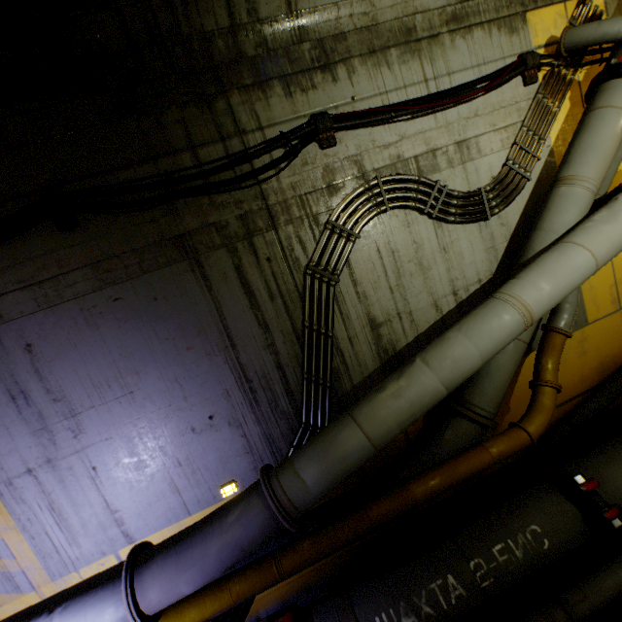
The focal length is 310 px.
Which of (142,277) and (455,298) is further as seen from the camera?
(455,298)

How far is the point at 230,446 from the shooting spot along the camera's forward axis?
3.90 meters

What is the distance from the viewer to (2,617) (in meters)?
3.56

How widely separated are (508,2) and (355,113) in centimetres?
266

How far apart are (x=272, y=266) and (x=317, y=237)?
664 millimetres

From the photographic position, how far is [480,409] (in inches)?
148

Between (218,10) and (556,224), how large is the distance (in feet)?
14.6

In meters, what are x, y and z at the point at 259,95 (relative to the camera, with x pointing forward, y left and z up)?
(3.54, 0.59, 2.45)

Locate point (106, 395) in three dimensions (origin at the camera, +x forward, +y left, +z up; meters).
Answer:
(3.54, 2.33, -0.96)

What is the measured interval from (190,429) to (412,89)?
5028 mm

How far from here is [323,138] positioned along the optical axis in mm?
3680

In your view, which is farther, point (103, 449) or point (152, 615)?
point (103, 449)

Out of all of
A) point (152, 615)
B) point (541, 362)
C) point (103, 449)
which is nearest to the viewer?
point (152, 615)

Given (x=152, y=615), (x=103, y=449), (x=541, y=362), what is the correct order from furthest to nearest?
(x=541, y=362) > (x=103, y=449) > (x=152, y=615)

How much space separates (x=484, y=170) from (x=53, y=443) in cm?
629

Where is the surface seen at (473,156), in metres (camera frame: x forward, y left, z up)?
(4.18, -2.19, 2.07)

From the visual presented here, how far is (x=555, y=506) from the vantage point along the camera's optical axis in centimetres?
367

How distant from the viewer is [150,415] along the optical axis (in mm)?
3662

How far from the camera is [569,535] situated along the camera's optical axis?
353 centimetres

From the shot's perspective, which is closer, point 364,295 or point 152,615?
point 152,615

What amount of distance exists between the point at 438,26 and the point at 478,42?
0.59m

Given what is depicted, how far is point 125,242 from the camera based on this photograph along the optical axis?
342 centimetres

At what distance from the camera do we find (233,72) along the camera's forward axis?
11.4 feet
